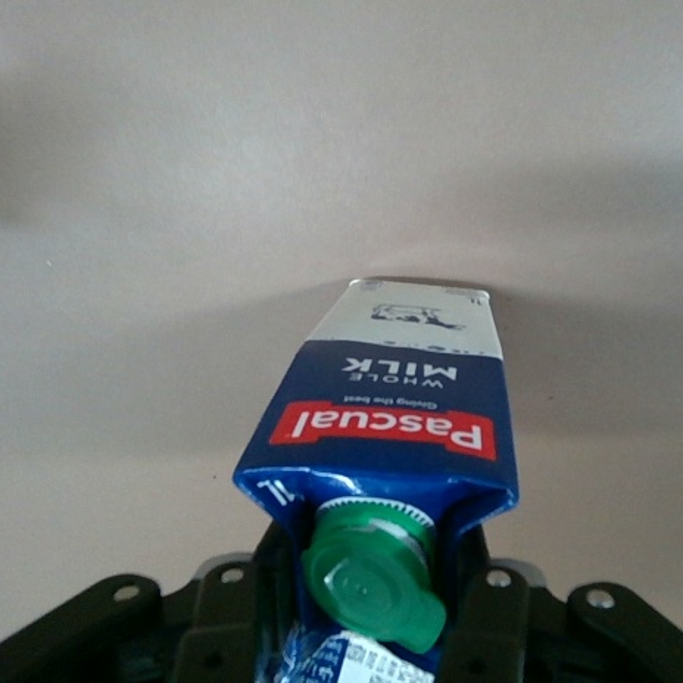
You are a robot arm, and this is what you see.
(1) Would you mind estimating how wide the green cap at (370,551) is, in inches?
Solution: It's about 1.1 inches across.
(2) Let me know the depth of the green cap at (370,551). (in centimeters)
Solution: The depth is 12.2 centimeters.
